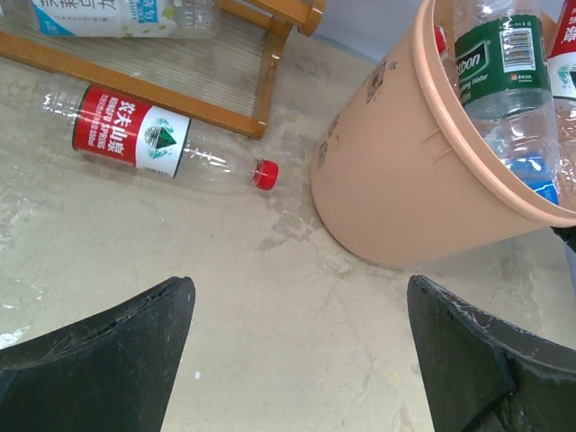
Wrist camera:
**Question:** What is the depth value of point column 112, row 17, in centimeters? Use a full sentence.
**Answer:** In camera coordinates, point column 112, row 17 has a depth of 38.3 cm.

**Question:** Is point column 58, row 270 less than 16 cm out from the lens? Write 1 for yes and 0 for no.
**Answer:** 0

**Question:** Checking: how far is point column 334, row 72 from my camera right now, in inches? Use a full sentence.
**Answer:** From the viewpoint of this photo, point column 334, row 72 is 22.6 in away.

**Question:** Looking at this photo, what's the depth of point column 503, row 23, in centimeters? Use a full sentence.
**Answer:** Along the camera's viewing axis, point column 503, row 23 is 26.3 cm out.

